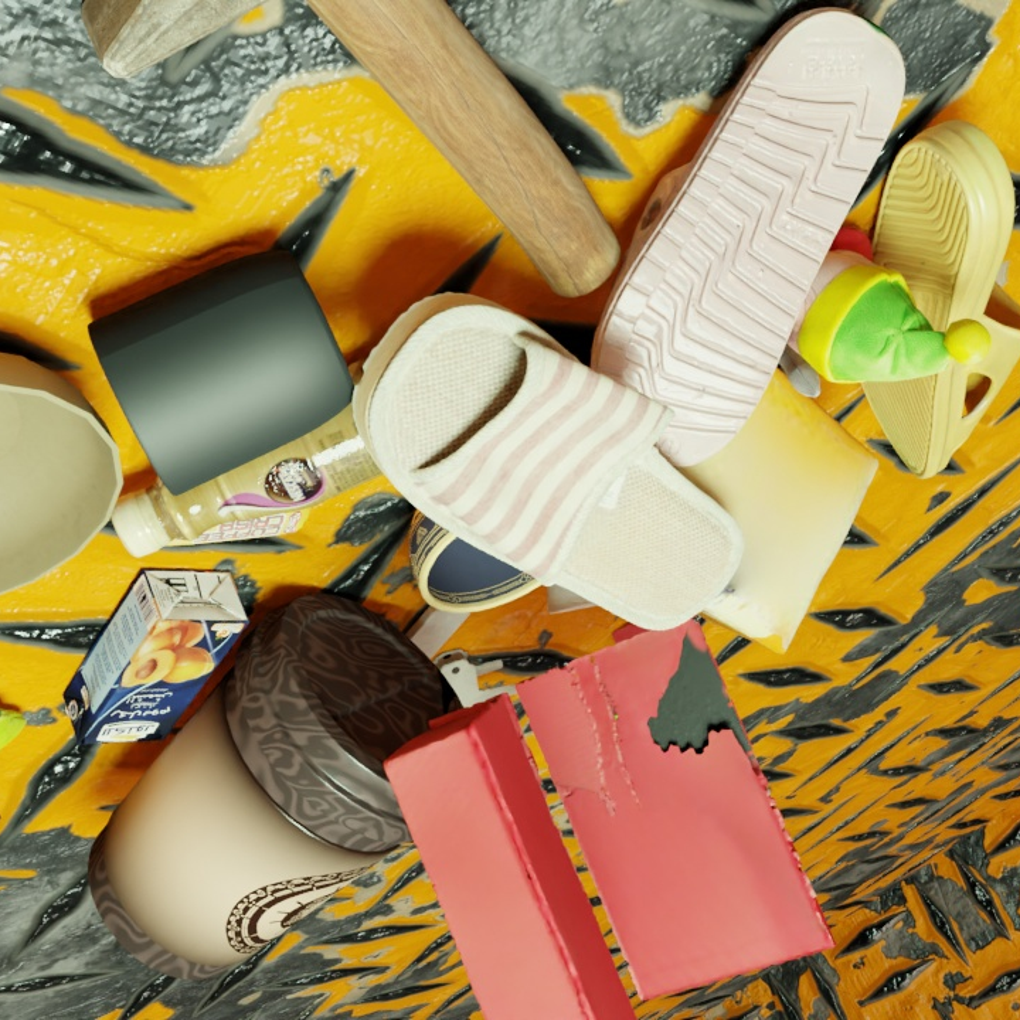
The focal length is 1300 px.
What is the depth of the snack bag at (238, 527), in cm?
72.9
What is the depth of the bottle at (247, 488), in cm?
67.4
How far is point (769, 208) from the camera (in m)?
0.636
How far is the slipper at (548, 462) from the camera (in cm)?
63.6
